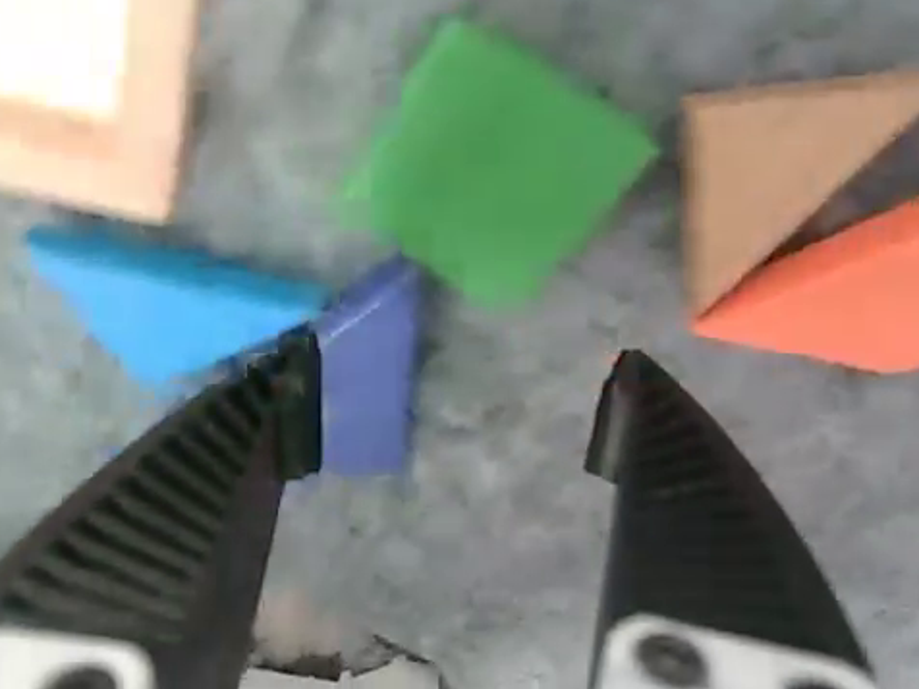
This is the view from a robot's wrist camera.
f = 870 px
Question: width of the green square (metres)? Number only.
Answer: 0.035

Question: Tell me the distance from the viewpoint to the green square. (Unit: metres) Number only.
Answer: 0.125

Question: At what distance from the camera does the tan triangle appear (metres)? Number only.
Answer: 0.123

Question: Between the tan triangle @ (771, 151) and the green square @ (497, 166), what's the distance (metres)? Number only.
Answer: 0.038

